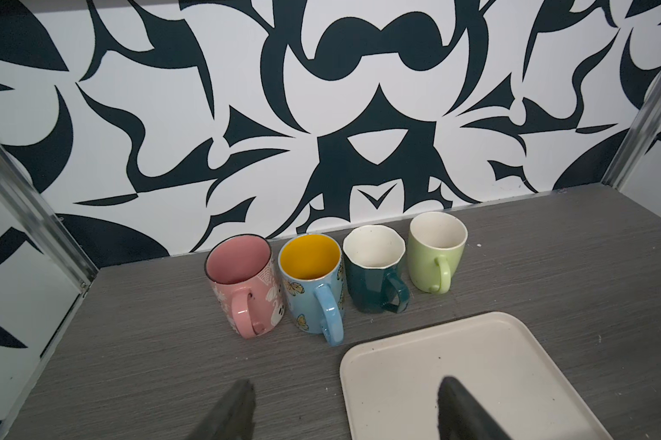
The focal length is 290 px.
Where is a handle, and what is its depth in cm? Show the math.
Position in the image: (330, 323)
Edge pixels: (323, 284), (336, 345)
Size in pixels = √((336 - 323)² + (345 - 284)²) = 62 px
Actual size ≈ 7.6 cm
Distance = focal length · actual size / size in pixels = 290 · 7.6 / 62 = 35.5 cm
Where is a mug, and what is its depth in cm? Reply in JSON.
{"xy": [373, 243], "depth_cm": 43.1}
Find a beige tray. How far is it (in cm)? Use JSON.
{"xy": [485, 348], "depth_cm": 39.6}
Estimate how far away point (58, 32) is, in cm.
37.3
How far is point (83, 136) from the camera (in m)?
0.447
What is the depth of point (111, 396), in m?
0.373
